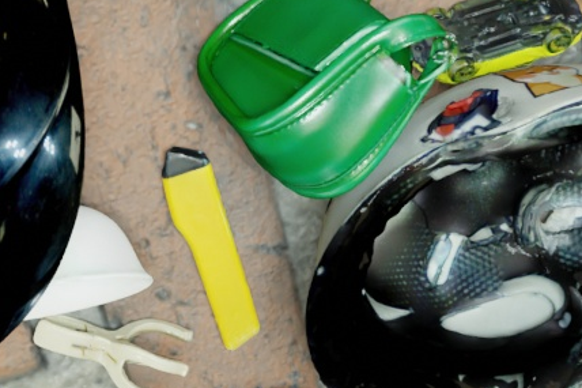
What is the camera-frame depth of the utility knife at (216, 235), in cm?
78.7
